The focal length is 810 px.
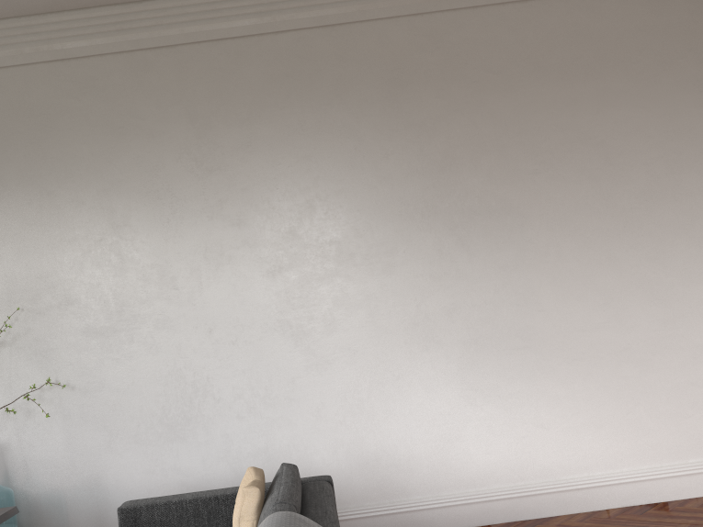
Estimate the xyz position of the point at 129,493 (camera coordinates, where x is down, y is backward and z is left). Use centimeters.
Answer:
(161, -556, 156)

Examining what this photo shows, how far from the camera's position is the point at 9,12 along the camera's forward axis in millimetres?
5698

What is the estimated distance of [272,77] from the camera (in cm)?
588

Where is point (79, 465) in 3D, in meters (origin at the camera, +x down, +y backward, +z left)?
(1.42, -5.55, 1.91)

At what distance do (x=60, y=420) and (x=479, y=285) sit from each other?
3106 mm

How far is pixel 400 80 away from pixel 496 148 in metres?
0.84

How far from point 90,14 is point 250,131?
4.63 ft

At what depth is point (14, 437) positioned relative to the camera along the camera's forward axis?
554 cm

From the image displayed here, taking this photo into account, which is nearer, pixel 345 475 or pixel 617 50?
pixel 345 475

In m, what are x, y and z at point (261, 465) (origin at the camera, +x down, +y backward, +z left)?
(1.42, -5.63, 0.63)

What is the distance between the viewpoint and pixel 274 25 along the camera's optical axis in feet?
19.3

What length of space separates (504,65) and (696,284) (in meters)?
2.06

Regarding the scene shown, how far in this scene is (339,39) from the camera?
19.5ft

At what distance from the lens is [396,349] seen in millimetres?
5756

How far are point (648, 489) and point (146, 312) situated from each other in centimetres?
374

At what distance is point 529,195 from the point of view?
233 inches

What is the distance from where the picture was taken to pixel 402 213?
584cm

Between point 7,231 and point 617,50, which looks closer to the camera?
point 7,231

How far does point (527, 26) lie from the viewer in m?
6.02

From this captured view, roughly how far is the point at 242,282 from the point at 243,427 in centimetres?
102
